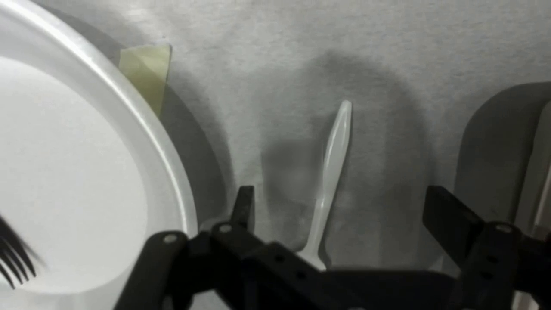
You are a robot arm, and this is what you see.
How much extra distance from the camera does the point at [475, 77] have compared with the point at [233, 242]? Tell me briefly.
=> Just about 43 mm.
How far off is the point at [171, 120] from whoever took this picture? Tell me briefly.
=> 166 mm from the camera.
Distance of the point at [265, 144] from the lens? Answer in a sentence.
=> The depth is 168 mm.
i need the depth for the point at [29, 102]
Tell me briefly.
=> 163 mm from the camera.
